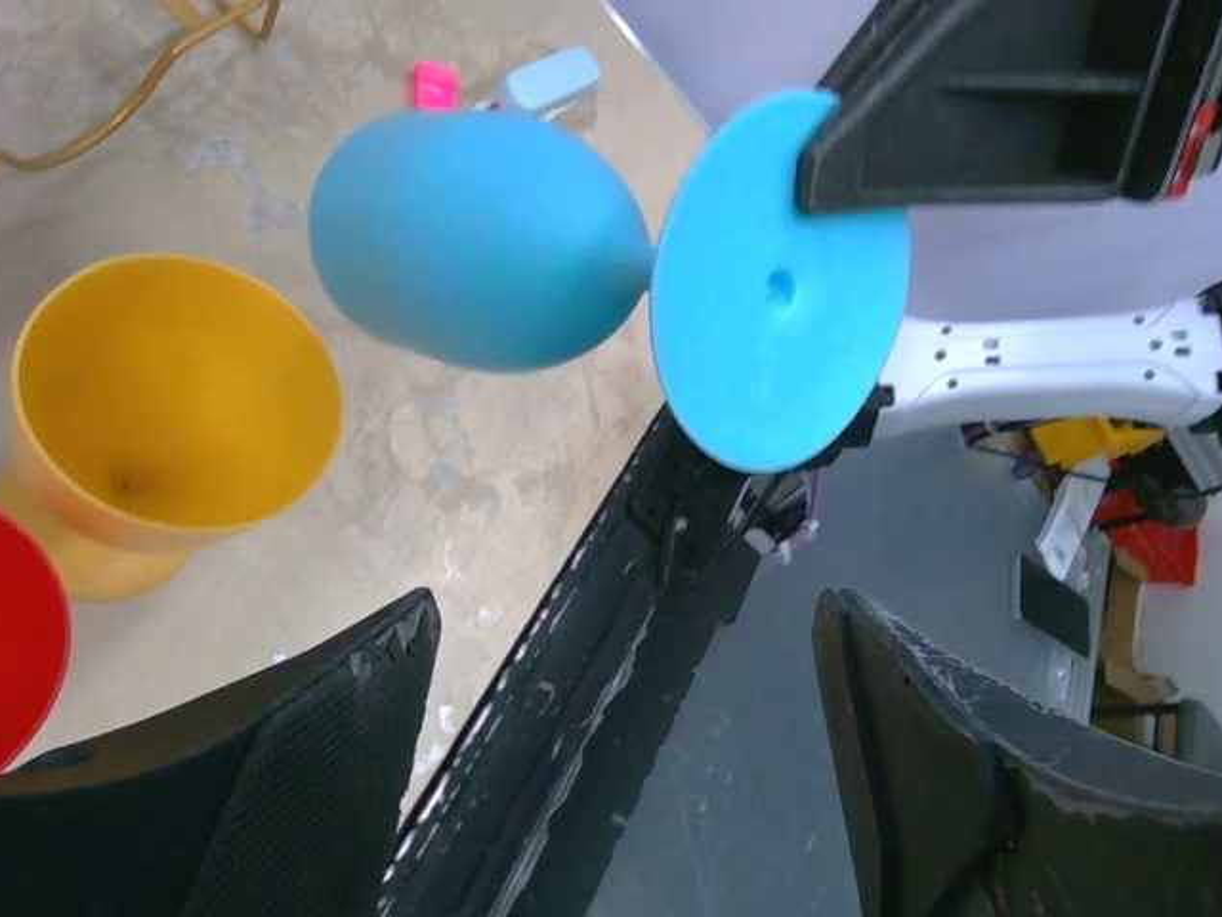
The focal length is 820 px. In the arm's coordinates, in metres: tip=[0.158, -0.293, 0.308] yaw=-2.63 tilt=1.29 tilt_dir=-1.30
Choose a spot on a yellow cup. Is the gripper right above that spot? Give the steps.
Yellow cup: at (176, 392)
Spot straight below the gripper: (243, 709)
Offset right in the picture ≈ -0.062 m
Offset up in the picture ≈ 0.100 m
Picture right, in the arm's axes = (cos(yaw), sin(yaw)) = (cos(-2.63), sin(-2.63)) = (-0.872, -0.490)
Picture up, in the arm's axes = (-sin(yaw), cos(yaw)) = (0.490, -0.872)
Move = offset right × picture right + offset up × picture up = -0.062 × (-0.872, -0.490) + 0.100 × (0.490, -0.872) = (0.103, -0.057) m
Target = tip + move = (0.158, -0.293) + (0.103, -0.057) = (0.261, -0.350) m
Distance to move = √(0.103² + (-0.057)²) = 0.118 m
Lined up (within 0.02 m)? 0.118 ≥ 0.02, so no
